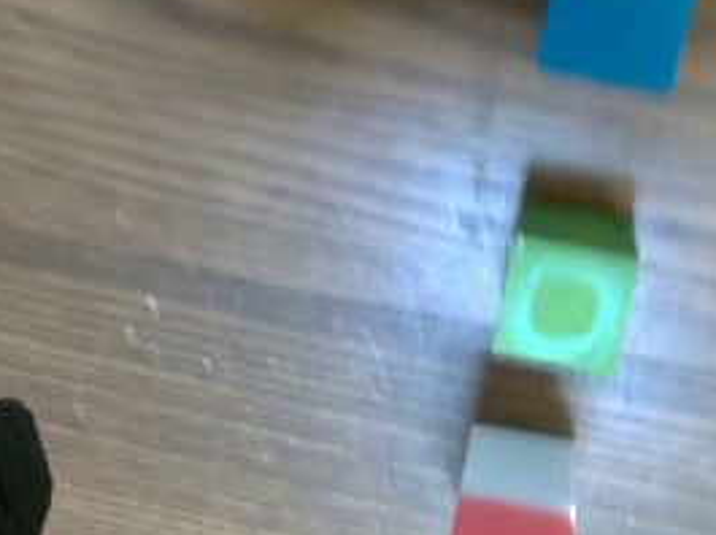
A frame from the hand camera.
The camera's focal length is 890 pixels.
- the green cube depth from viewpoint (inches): 6.9
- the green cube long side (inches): 1.4
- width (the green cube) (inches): 1.0
